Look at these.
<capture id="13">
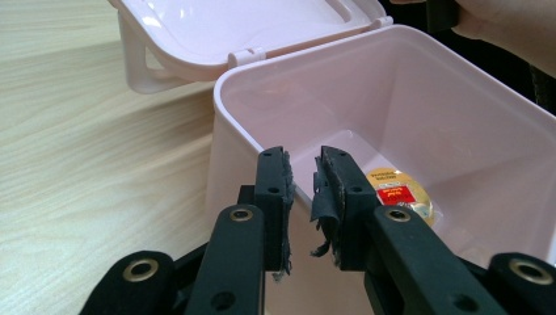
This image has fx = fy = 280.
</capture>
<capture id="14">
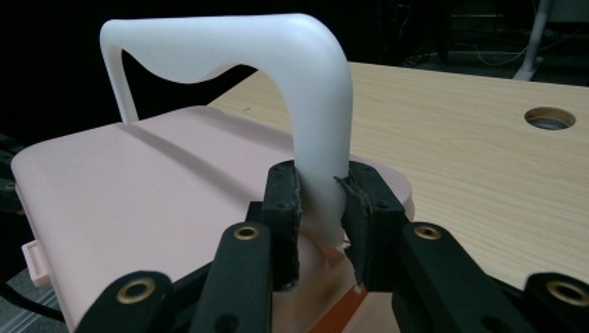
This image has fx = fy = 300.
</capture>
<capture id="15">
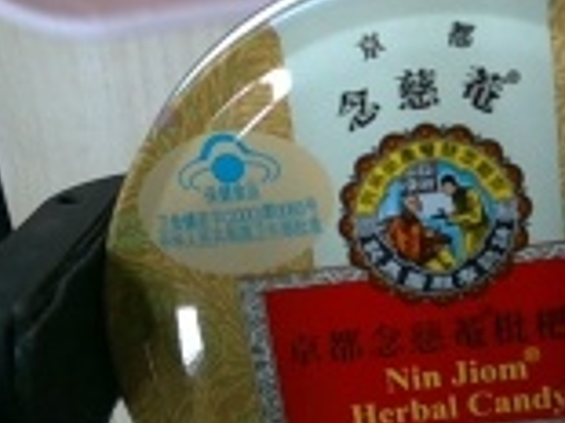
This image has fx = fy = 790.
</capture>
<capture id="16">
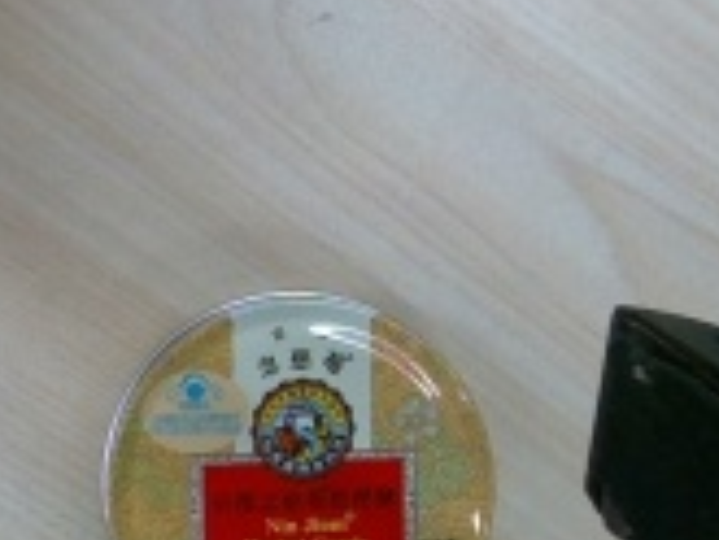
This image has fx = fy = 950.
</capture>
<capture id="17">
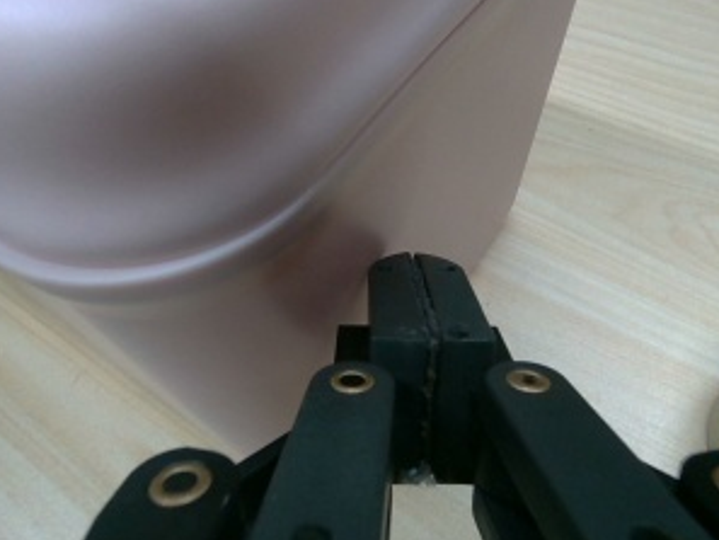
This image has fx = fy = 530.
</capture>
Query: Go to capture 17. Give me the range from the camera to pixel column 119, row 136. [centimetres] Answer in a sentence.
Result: The depth of pixel column 119, row 136 is 6.4 cm.
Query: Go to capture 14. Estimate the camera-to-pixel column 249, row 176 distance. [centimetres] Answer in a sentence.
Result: The camera sees pixel column 249, row 176 at a depth of 13.5 cm.
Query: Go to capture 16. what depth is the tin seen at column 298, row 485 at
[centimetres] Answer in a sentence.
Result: The distance from the camera to the tin seen at column 298, row 485 is 16.8 cm.
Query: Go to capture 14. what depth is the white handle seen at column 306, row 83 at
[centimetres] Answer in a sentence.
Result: Relative to the camera, the white handle seen at column 306, row 83 sits at a depth of 7.7 cm.
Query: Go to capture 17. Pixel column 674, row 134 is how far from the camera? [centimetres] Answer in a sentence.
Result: Seen from the camera, pixel column 674, row 134 lies at a depth of 24.2 cm.
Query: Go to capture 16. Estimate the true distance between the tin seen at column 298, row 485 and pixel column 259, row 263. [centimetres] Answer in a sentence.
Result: The segment joining the tin seen at column 298, row 485 and pixel column 259, row 263 has a length of 4.6 cm.
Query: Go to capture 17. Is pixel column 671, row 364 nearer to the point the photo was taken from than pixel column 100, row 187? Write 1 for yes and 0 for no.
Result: 0
